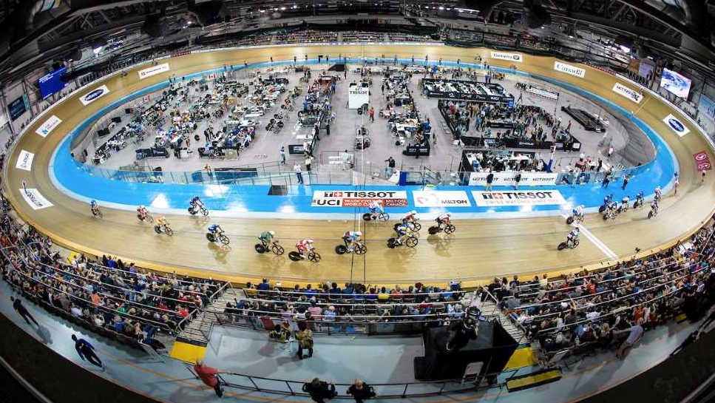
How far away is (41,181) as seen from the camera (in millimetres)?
20641

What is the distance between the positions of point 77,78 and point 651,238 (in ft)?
143

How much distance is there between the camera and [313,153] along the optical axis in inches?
1014

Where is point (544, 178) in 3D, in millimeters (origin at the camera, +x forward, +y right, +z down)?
(19781, 10463, -1282)

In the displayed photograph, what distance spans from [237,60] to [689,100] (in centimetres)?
4459

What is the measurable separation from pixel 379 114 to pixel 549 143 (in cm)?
1398

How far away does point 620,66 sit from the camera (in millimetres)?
30438

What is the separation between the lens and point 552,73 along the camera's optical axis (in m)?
39.5

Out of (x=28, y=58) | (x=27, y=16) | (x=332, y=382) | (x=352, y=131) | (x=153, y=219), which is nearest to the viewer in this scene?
(x=332, y=382)

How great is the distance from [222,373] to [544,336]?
721 centimetres

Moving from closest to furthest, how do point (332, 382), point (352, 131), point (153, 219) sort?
point (332, 382) < point (153, 219) < point (352, 131)

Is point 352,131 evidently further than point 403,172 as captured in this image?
Yes

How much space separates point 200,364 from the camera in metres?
6.82

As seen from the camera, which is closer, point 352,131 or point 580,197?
point 580,197

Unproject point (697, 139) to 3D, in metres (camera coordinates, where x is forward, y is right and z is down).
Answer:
(23.23, 22.34, -4.08)

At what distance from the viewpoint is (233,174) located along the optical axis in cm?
1880

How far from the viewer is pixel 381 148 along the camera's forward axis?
86.9 feet

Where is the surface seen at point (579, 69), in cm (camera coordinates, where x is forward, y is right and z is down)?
(3709, 2326, -1388)

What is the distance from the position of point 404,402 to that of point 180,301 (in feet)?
21.3

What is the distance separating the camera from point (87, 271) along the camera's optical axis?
12039mm

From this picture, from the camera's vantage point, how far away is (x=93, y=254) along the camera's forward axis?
14.6m

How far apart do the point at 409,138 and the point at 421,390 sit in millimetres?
22435

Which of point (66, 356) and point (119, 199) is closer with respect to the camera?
point (66, 356)
